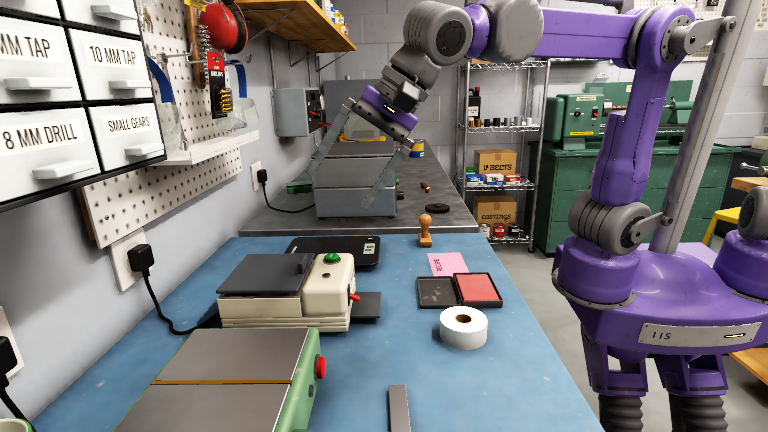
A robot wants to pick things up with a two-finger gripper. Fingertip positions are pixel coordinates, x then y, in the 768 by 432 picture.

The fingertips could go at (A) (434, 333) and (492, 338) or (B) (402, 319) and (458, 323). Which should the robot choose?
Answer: A

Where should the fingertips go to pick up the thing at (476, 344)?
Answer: [[434, 328], [493, 334]]

